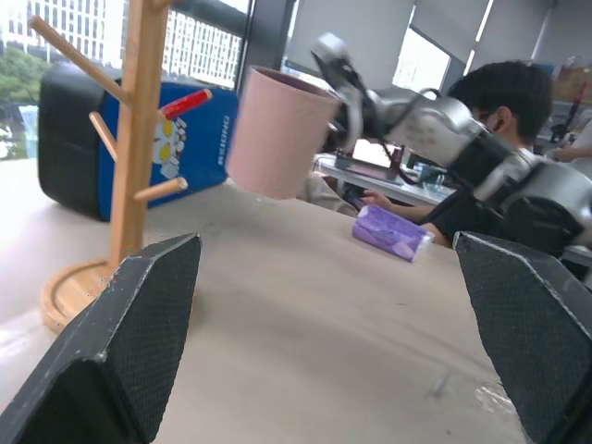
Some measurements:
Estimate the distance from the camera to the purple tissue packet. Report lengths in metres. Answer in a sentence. I'd say 0.655 m.
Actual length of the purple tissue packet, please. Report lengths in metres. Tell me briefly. About 0.124 m.
